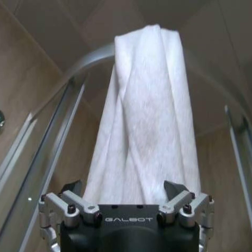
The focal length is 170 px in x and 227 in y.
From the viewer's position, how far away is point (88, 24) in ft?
2.94

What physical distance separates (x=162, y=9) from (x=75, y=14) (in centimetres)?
43.6

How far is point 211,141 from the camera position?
3.790ft

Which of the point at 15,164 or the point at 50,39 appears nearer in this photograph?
the point at 15,164

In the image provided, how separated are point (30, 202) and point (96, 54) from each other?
15.39 inches

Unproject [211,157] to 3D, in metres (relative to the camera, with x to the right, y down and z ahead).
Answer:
(0.537, 0.146, 1.104)

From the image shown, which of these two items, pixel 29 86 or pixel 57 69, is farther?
pixel 57 69

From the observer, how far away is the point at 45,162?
46.3cm

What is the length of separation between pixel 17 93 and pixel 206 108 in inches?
42.63

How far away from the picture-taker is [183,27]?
2.717ft

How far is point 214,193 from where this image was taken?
0.99 metres

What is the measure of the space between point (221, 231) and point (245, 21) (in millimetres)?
746

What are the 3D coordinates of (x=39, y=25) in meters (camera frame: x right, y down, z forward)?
(-0.492, -0.427, 0.939)

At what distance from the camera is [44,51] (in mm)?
1031

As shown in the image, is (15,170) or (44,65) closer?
(15,170)

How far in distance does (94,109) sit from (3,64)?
1.905 feet

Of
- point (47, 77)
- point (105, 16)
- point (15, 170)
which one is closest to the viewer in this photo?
point (15, 170)

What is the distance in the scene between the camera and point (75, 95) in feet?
2.06

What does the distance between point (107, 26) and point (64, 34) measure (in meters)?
0.26

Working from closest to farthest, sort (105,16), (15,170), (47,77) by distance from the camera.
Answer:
(15,170), (105,16), (47,77)

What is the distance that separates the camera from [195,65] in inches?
20.67

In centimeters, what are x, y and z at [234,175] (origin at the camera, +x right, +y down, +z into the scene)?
(59.3, 20.2, 96.9)

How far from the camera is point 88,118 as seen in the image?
1212 millimetres
